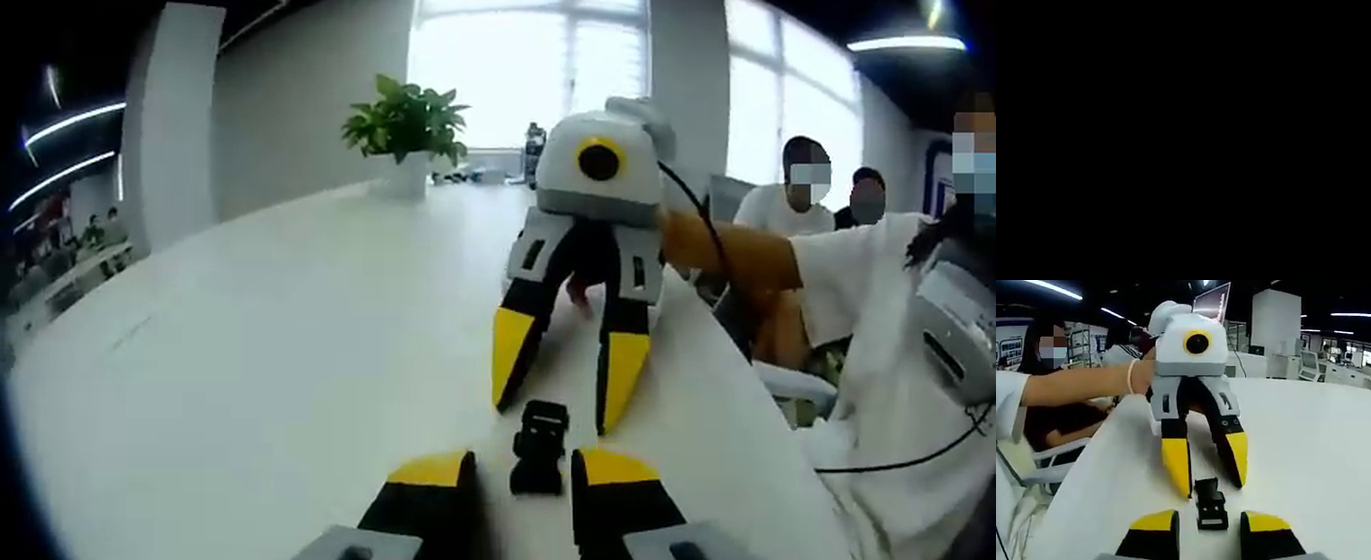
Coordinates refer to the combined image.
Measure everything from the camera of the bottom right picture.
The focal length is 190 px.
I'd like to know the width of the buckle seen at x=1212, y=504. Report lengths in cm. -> About 2.1 cm
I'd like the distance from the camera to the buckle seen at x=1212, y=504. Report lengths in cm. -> About 13.3 cm
